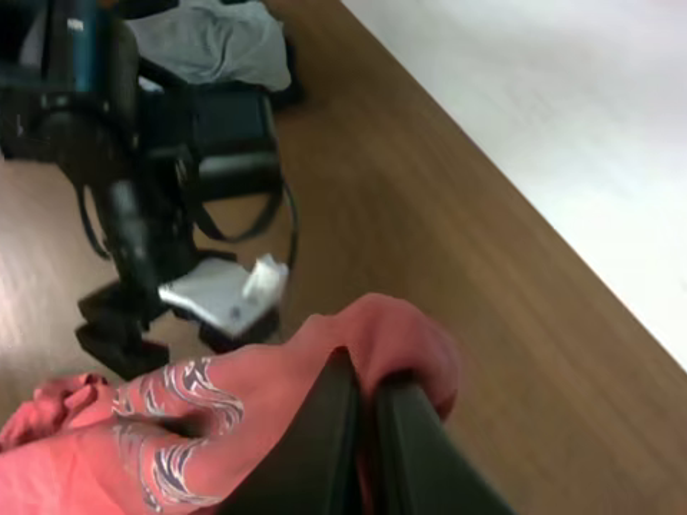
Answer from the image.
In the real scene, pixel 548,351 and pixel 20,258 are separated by 26.4 in, point to point.
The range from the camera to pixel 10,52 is 9.0 in.
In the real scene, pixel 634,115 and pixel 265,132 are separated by 14.9 in, point to point.
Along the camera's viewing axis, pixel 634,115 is 17.6 in out.
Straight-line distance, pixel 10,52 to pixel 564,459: 23.2 in.
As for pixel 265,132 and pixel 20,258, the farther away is pixel 20,258.
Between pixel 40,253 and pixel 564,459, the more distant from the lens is pixel 40,253.
